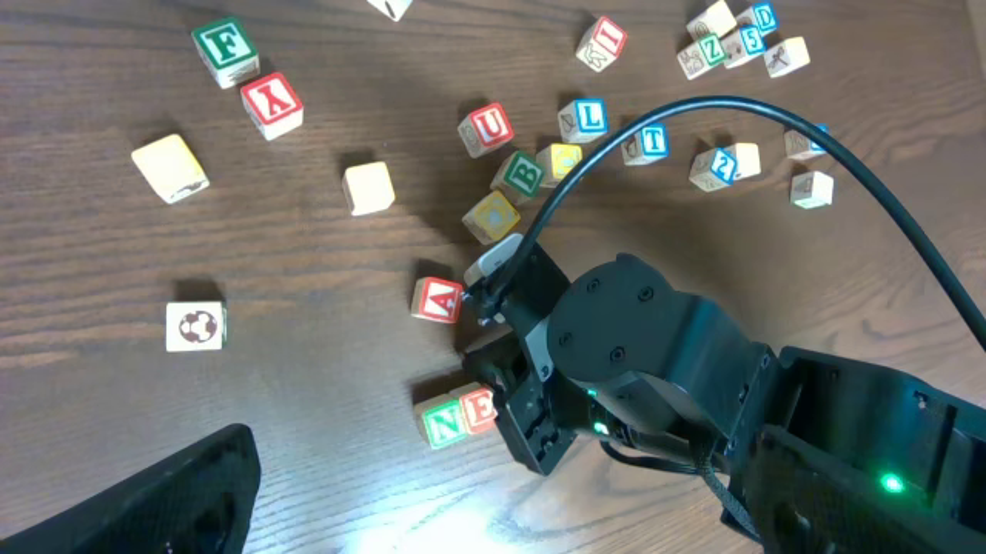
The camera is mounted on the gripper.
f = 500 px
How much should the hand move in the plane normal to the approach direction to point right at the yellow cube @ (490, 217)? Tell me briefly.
Move 1 cm to the left and 6 cm down.

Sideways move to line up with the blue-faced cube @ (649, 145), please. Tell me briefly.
Maybe 14 cm to the right.

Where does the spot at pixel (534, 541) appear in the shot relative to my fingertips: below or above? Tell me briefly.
The spot at pixel (534, 541) appears below the fingertips in the shot.

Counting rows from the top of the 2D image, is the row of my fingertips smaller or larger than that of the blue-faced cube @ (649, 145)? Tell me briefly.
The row number is larger for the fingertips.

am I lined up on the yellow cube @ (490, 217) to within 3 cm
Nope.

